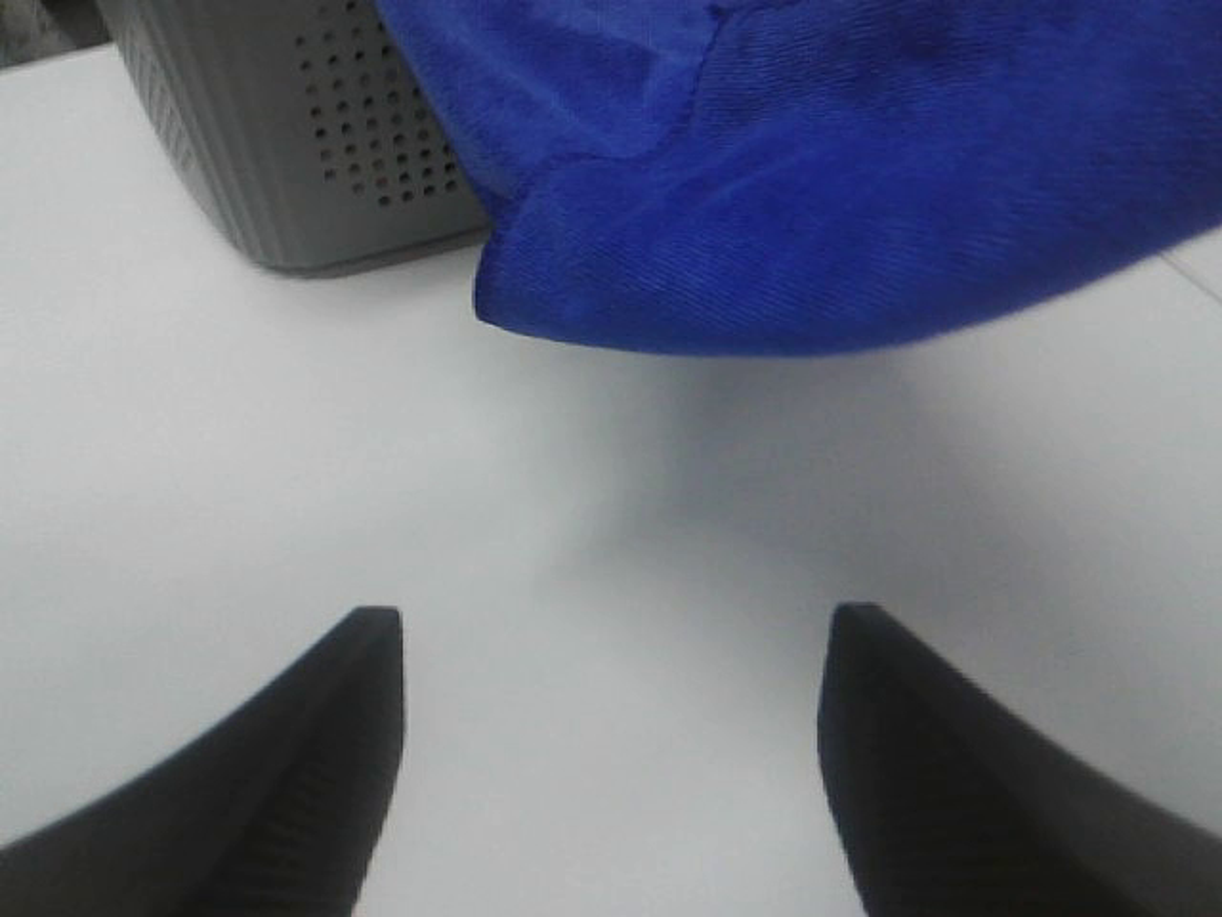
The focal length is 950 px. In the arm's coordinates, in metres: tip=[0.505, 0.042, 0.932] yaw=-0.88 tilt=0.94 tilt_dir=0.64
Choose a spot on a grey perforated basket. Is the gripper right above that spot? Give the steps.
Grey perforated basket: at (294, 123)
Spot straight below the gripper: (554, 893)
Offset right in the picture ≈ -0.106 m
Offset up in the picture ≈ 0.258 m
Picture right, in the arm's axes = (cos(yaw), sin(yaw)) = (cos(-0.88), sin(-0.88)) = (0.637, -0.771)
Picture up, in the arm's axes = (-sin(yaw), cos(yaw)) = (0.771, 0.637)
Move = offset right × picture right + offset up × picture up = -0.106 × (0.637, -0.771) + 0.258 × (0.771, 0.637) = (0.131, 0.246) m
New position = tip + move = (0.505, 0.042) + (0.131, 0.246) = (0.636, 0.288) m
Length of the move = √(0.131² + 0.246²) = 0.279 m
Lined up (within 0.02 m)? 0.279 ≥ 0.02, so no
